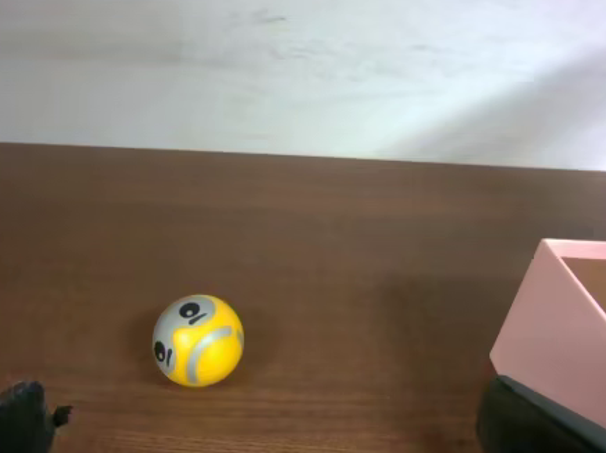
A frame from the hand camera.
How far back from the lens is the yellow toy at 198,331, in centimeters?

approximately 27.4 cm

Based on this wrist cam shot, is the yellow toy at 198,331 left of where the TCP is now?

yes

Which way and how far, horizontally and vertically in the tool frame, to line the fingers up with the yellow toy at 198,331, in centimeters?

left 4.3 cm and down 9.7 cm

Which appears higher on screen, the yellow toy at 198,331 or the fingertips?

the yellow toy at 198,331

